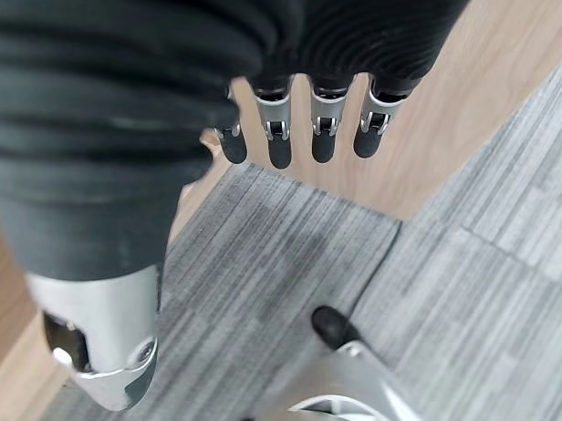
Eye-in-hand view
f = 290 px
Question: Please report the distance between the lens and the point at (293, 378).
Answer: 0.574 metres

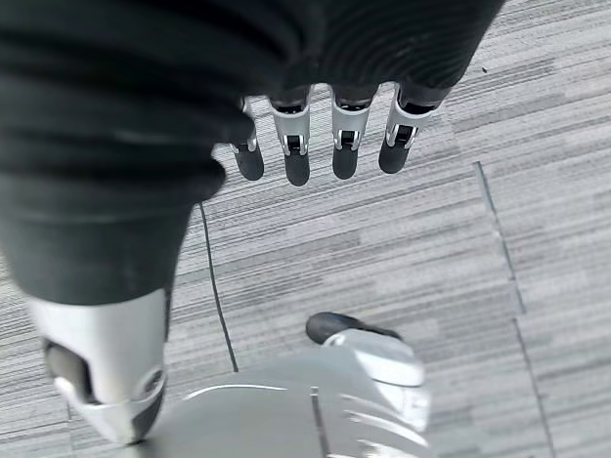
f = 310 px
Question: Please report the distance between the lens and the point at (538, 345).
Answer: 0.564 metres

